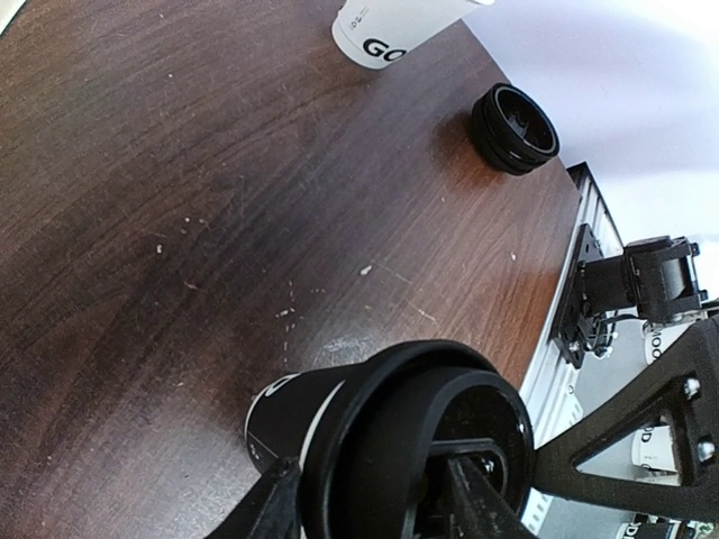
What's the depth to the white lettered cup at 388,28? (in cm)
23 cm
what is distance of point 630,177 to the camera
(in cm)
47 cm
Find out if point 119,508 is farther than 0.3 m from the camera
No
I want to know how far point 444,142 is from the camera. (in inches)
12 in
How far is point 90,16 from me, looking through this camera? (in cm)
15 cm
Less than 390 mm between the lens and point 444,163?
Yes
